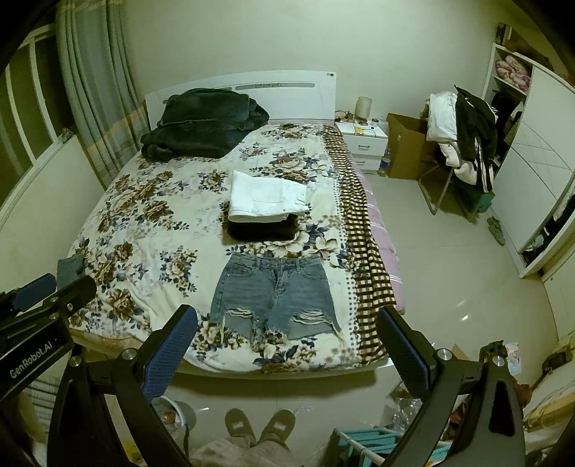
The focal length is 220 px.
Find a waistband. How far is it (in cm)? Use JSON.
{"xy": [246, 260], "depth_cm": 86.5}
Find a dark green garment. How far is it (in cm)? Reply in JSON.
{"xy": [202, 122], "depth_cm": 134.0}
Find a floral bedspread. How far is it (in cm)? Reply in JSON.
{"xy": [156, 247], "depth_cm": 90.6}
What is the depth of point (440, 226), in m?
1.618
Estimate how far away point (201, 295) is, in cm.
77.7
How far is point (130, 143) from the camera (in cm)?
156.0
